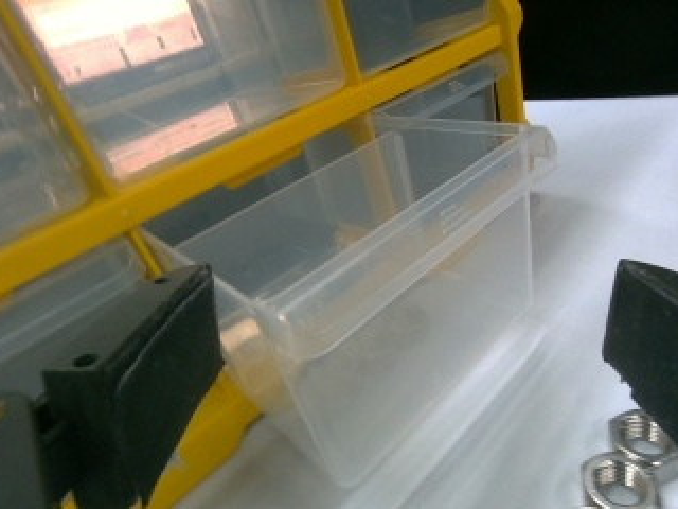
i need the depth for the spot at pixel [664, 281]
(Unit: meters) 0.077 meters
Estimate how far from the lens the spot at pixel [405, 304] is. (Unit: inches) 6.1 inches
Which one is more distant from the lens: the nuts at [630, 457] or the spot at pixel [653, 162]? The spot at pixel [653, 162]
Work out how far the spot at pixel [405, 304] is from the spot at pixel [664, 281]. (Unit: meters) 0.087 meters
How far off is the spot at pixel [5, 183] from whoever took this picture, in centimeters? 15.1 centimeters
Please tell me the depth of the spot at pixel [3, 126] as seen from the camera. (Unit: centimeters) 14.7 centimeters
